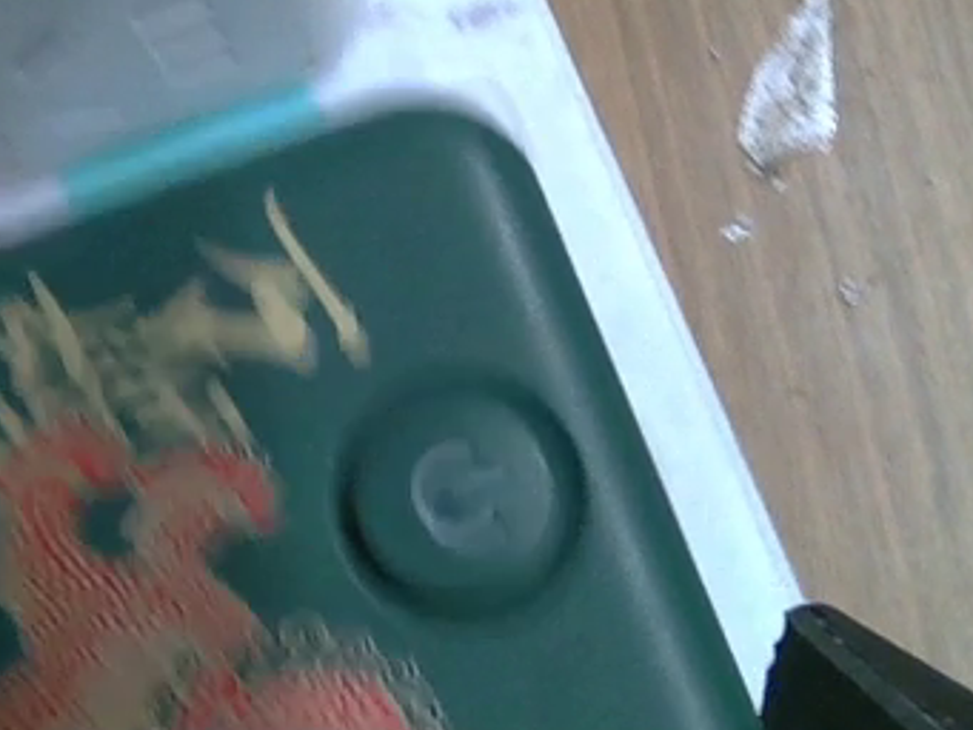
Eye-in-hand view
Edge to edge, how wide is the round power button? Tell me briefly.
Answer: The breadth of the round power button is about 0.014 meters.
